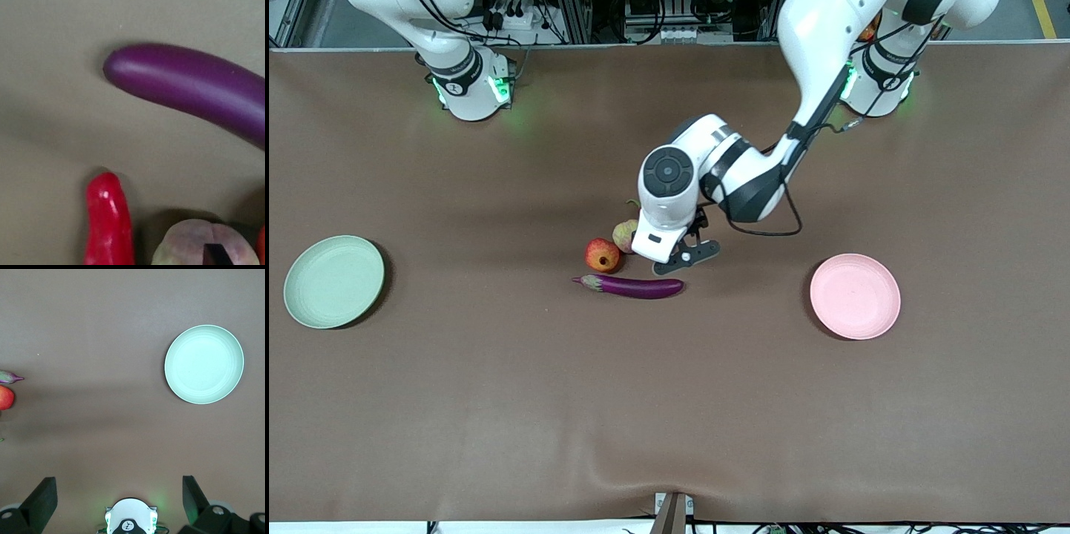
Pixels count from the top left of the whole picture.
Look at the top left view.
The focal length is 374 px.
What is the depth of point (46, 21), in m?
0.249
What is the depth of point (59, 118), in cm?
26.8
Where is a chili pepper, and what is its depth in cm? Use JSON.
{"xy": [111, 256], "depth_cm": 25.9}
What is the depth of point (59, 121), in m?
0.268
